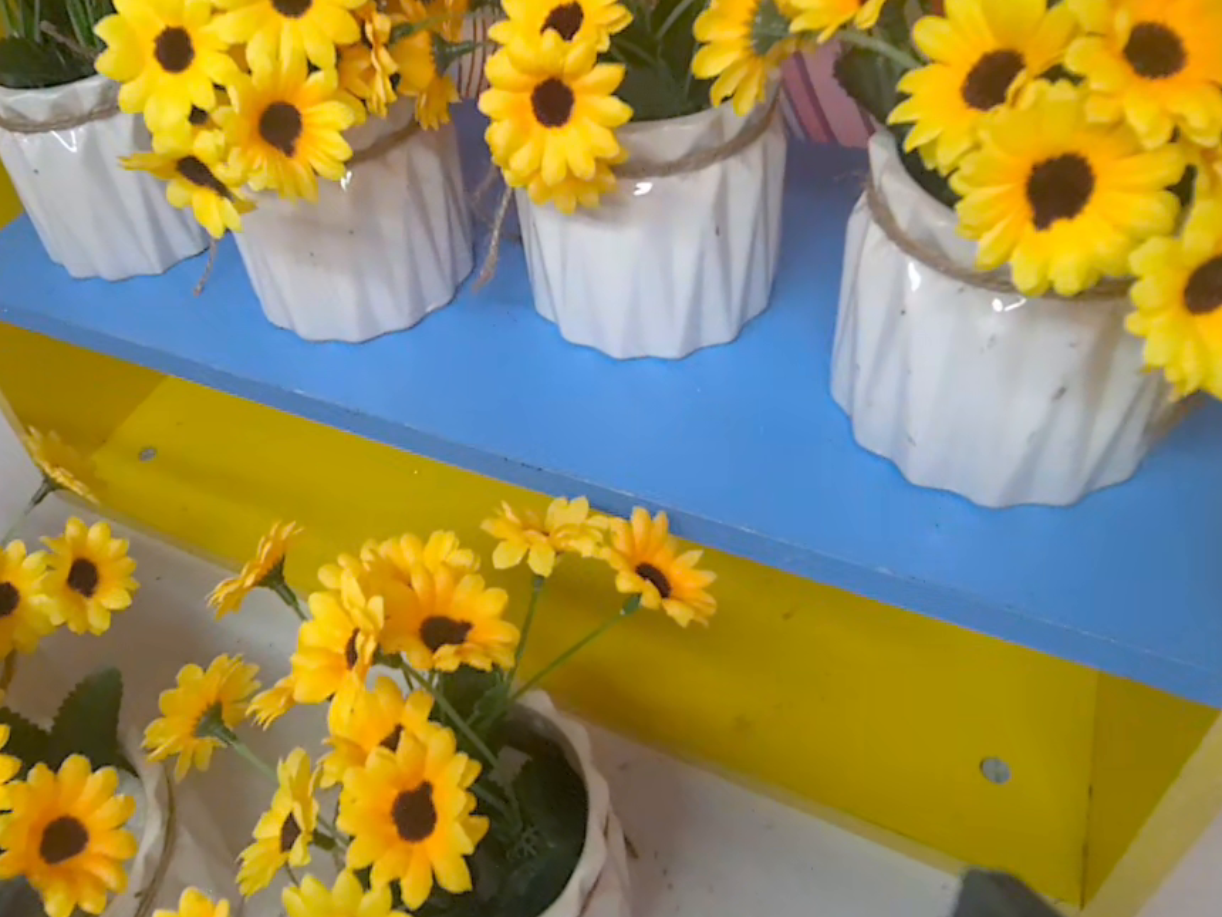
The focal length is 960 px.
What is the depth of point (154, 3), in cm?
25.8
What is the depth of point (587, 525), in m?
0.274
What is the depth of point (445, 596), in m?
0.260
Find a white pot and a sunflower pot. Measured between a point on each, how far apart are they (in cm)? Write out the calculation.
White pot: pixel (648, 270), depth ≈ 30.8 cm
Sunflower pot: pixel (998, 390), depth ≈ 24.7 cm
Difference in the image plane ≈ 8.9 cm
Depth difference = 30.8 - 24.7 = 6.1 cm
Distance = √(difference in the image plane² + depth difference²) = √(8.9² + 6.1²) = 10.8 cm
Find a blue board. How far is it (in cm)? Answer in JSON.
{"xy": [714, 437], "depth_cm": 30.9}
